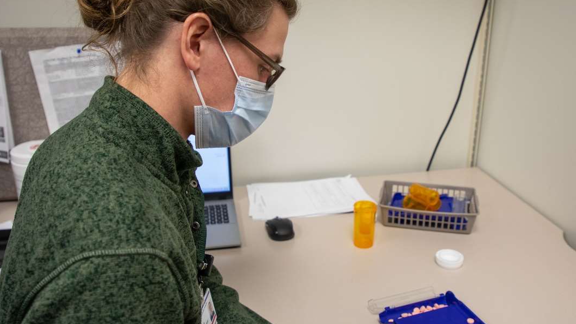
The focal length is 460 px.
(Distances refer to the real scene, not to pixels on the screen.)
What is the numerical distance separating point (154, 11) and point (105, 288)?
0.40 meters

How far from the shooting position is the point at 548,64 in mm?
1239

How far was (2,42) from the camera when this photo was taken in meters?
1.28

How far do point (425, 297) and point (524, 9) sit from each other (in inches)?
36.2

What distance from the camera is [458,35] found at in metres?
1.51

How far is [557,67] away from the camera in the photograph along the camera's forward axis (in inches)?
47.3

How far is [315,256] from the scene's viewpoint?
1.11 m

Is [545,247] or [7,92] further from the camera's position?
[7,92]

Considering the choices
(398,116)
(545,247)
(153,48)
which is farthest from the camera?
(398,116)

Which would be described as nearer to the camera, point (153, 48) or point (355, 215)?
point (153, 48)

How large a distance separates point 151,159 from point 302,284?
1.67ft

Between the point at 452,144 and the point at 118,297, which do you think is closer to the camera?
the point at 118,297

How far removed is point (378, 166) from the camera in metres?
1.64

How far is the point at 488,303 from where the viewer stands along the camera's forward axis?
923mm

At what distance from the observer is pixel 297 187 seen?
148cm

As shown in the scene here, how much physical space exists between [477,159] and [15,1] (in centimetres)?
155

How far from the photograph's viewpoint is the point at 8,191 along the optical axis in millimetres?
1397

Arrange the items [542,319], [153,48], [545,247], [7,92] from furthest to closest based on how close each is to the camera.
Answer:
[7,92] > [545,247] > [542,319] > [153,48]

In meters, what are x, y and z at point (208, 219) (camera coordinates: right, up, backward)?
(-0.21, -0.16, -1.25)

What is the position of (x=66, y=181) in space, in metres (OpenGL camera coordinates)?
(-0.25, -0.02, -0.53)

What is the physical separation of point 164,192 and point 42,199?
0.49ft

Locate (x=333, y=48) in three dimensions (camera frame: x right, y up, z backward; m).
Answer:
(0.15, 0.36, -1.45)

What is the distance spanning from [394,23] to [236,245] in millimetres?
865
